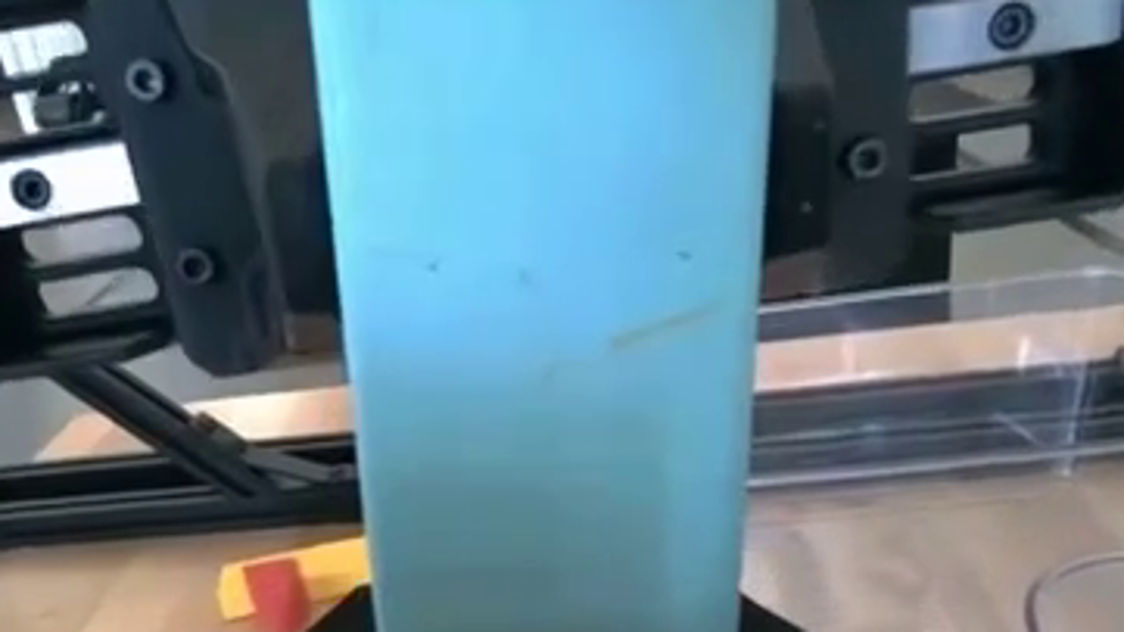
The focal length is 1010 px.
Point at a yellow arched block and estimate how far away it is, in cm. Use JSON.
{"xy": [331, 561], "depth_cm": 48.0}
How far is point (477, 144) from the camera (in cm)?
7.0
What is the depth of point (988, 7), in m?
0.142
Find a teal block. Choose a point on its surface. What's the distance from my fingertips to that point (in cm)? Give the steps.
Where the fingertips would meet: at (553, 629), depth ≈ 10.9 cm
Teal block: at (540, 35), depth ≈ 6.7 cm
Ahead = object depth - fingertip depth = 6.7 - 10.9 = -4.2 cm
Right of the fingertips ≈ -0.5 cm
Down from the fingertips ≈ -4.7 cm
Total distance = √(ahead² + right² + down²) = √((-4.2)² + (-0.5)² + (-4.7)²) = 6.3 cm
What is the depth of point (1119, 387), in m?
0.434
